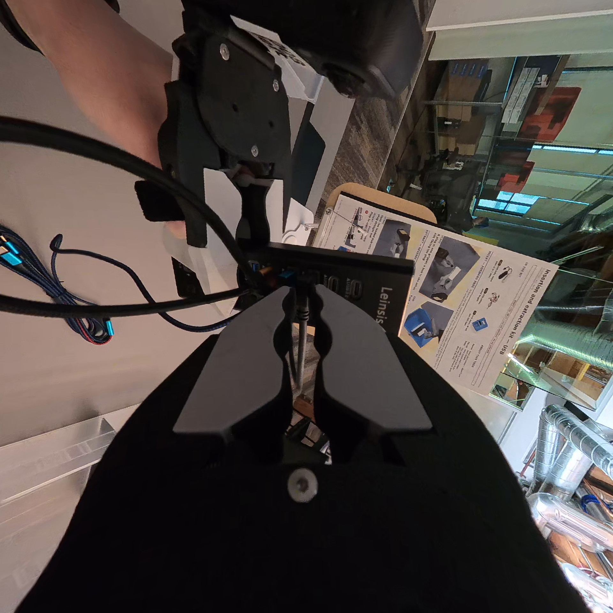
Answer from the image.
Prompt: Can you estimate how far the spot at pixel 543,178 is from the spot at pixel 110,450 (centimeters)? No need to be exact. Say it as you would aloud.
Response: six hundred eighty-five centimetres

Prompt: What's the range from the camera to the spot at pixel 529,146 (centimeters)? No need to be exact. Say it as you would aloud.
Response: three hundred twenty-four centimetres

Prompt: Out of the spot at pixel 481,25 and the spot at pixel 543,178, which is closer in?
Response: the spot at pixel 481,25

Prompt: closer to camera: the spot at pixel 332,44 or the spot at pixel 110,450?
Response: the spot at pixel 110,450

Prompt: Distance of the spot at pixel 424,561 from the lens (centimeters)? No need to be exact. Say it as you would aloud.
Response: four centimetres

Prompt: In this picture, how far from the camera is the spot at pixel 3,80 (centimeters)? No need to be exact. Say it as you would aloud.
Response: twenty-four centimetres

